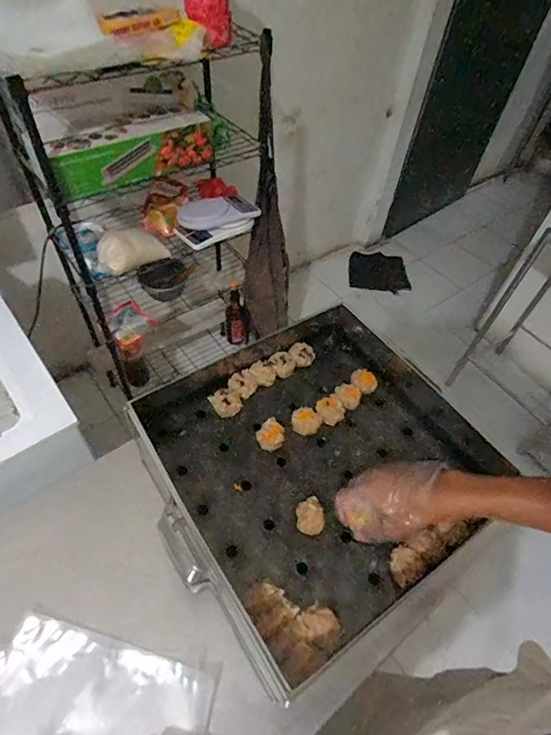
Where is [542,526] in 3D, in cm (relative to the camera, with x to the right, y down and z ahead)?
(27.9, 16.6, 45.4)

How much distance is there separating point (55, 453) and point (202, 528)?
0.494 m

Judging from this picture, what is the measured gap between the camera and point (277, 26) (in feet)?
4.831

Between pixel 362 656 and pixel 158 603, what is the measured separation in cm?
29.0

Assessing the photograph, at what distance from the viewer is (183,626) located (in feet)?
1.944

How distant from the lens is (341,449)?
66.9 centimetres

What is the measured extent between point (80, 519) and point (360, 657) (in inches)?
17.91

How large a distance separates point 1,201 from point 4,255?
0.164 metres

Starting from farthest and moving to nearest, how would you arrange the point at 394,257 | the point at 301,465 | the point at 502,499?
1. the point at 394,257
2. the point at 301,465
3. the point at 502,499

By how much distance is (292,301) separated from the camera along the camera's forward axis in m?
2.205

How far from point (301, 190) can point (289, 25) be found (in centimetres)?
66.0

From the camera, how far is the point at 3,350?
91.0 centimetres

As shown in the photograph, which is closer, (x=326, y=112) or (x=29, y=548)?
(x=29, y=548)

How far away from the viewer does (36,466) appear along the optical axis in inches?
35.84

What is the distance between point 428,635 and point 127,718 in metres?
1.065

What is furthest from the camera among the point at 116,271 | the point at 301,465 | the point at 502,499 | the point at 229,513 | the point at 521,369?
the point at 521,369

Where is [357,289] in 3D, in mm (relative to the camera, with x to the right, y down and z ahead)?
(438, -418, 2319)

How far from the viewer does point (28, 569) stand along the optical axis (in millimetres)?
626

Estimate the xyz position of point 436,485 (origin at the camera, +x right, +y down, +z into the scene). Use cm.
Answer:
(18.4, 13.5, 49.7)

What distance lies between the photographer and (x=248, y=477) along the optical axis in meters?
0.627

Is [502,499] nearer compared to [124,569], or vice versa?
[502,499]

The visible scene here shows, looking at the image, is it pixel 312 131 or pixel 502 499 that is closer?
pixel 502 499

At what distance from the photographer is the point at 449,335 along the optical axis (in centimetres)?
219.1
